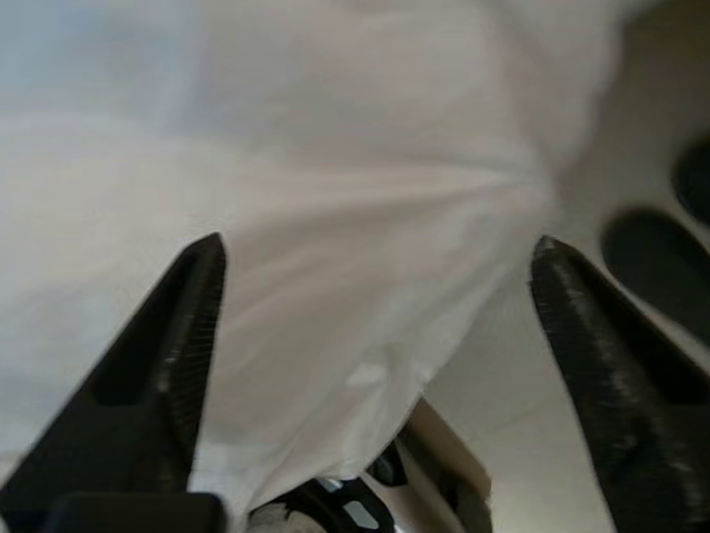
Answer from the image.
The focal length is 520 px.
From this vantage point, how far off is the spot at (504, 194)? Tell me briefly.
Somewhere near 287 mm.
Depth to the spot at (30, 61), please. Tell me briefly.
Depth: 213 mm.
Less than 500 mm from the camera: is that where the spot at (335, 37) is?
yep
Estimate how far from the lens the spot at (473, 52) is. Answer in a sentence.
The camera is 231 mm from the spot at (473, 52).
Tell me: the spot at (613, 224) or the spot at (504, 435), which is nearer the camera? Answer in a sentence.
The spot at (613, 224) is nearer the lens.
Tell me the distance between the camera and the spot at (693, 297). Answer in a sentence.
Its depth is about 761 mm.
